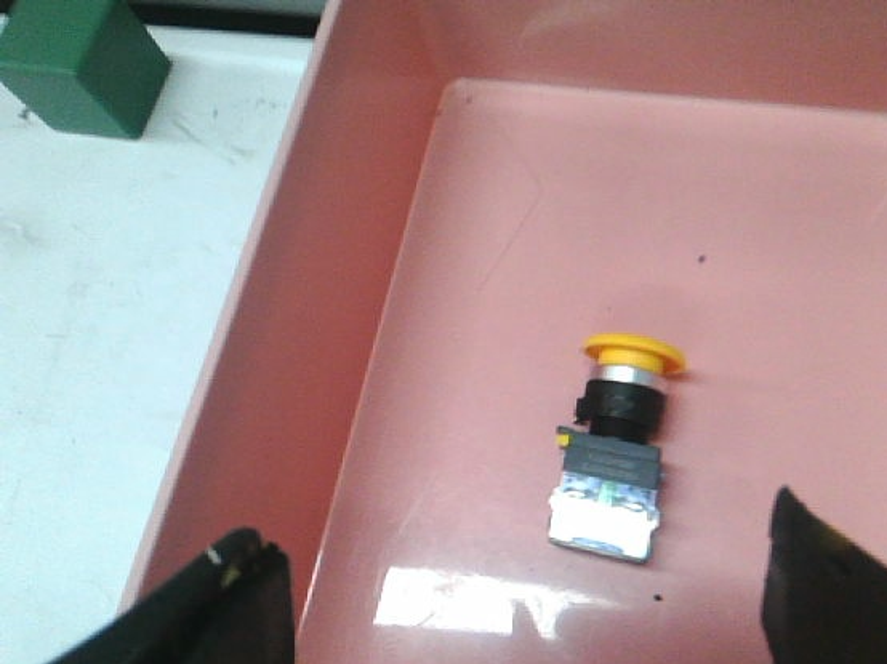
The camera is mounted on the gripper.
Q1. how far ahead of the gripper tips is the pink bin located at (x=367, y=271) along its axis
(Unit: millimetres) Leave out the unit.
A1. 204

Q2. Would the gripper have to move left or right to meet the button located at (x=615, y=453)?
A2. right

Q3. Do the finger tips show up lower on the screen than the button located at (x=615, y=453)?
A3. yes

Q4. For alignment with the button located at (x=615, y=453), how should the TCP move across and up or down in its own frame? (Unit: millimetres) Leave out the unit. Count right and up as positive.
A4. 33, -53

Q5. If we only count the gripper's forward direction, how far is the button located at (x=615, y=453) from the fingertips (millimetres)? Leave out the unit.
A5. 145

